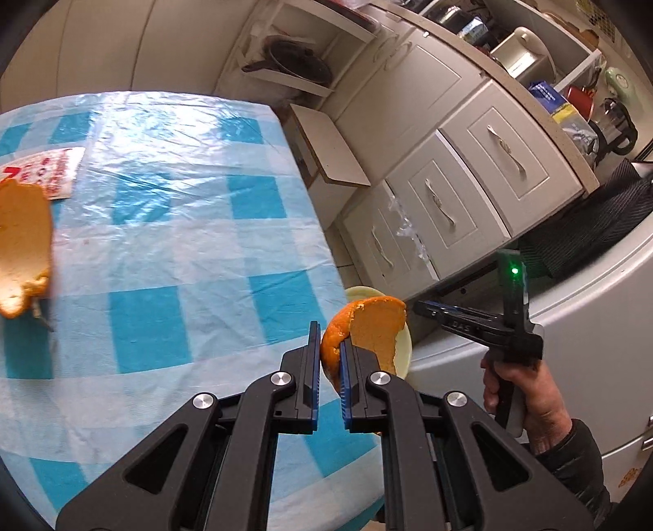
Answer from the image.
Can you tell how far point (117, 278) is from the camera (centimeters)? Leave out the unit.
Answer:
13.2
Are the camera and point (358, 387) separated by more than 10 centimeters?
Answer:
no
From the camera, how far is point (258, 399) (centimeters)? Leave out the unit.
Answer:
6.4
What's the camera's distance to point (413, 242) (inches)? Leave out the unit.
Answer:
25.4
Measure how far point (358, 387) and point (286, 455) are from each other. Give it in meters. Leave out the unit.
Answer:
0.118
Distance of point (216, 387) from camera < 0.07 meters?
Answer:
no
